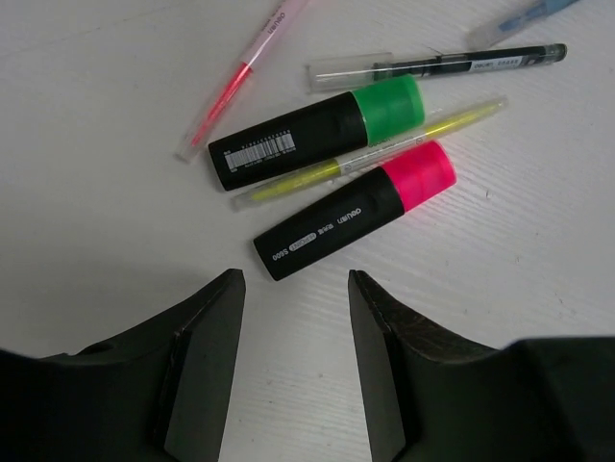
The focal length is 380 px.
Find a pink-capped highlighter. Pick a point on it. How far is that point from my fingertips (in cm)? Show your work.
Where the fingertips would meet: at (295, 277), depth ≈ 14.9 cm
Pink-capped highlighter: at (356, 209), depth ≈ 18.0 cm
Forward = object depth - fingertip depth = 18.0 - 14.9 = 3.1 cm
Right of the fingertips ≈ 2.8 cm
Down from the fingertips ≈ -2.9 cm
Total distance = √(forward² + right² + down²) = √(3.1² + 2.8² + (-2.9)²) = 5.1 cm
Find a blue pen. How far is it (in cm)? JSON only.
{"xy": [523, 20], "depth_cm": 19.9}
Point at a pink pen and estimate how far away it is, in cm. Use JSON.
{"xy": [240, 81], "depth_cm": 17.8}
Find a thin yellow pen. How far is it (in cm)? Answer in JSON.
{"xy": [374, 156], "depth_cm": 18.6}
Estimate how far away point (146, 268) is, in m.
0.179
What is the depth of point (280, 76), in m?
0.184
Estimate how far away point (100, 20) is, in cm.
16.9
